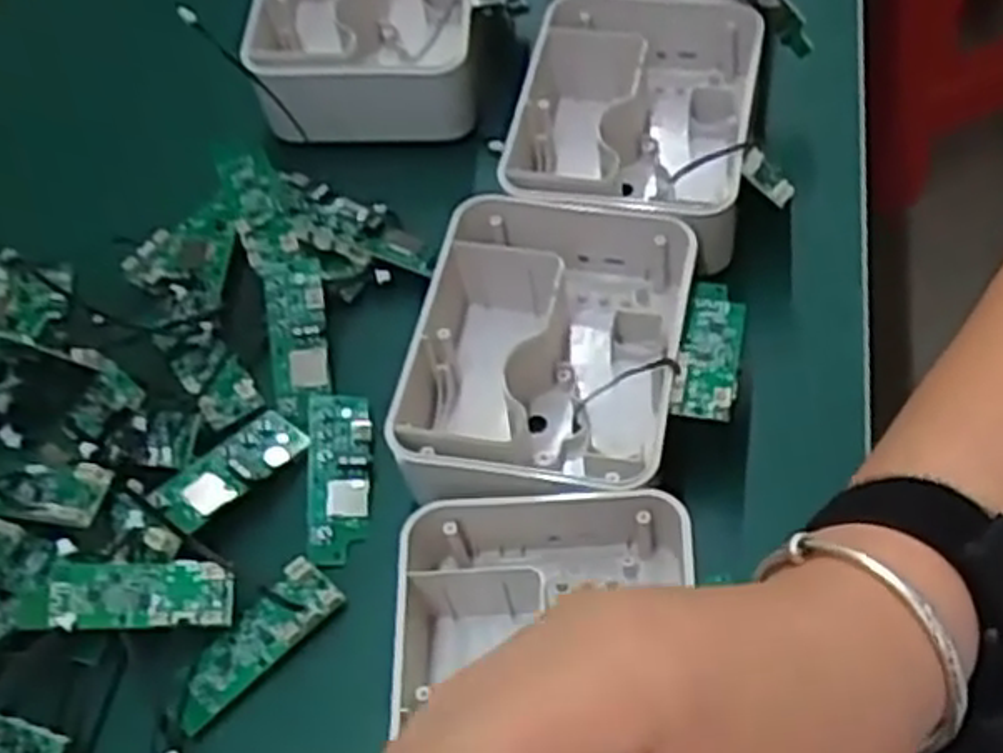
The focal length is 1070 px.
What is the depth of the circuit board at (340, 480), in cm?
42.0
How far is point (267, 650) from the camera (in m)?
0.378
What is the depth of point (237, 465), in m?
0.409
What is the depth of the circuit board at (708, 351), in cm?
41.1
